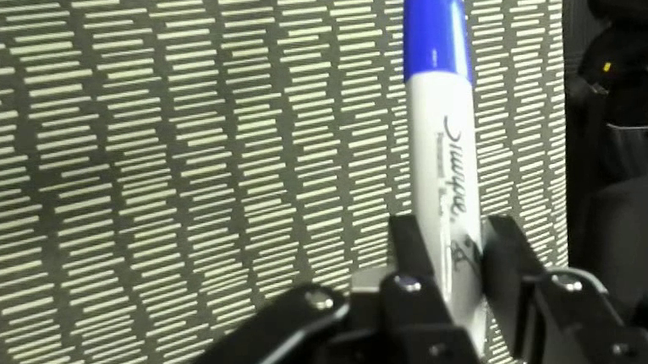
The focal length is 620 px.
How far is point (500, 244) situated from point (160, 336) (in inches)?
10.10

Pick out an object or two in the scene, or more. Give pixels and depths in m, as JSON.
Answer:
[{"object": "blue cap", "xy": [438, 17], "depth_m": 0.192}]

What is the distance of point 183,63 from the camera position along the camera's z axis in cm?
33.6

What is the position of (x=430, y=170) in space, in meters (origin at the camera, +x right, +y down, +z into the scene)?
(0.029, -0.003, 0.171)

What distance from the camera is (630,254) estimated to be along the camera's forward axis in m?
0.708

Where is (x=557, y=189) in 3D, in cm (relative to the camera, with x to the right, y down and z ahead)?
(18.4, 0.6, 48.4)

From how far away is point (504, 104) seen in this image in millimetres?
441

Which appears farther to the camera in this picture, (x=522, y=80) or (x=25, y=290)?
(x=522, y=80)

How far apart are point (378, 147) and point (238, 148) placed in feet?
0.306

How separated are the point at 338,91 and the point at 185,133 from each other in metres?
0.097

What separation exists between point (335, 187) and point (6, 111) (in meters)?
0.186

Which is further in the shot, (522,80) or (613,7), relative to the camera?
(613,7)

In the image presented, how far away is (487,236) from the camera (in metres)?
0.161

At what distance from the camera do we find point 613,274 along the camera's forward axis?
718 mm

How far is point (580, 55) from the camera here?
4.202 ft

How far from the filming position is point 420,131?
177 millimetres

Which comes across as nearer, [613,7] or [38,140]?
[38,140]

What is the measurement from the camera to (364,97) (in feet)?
1.272
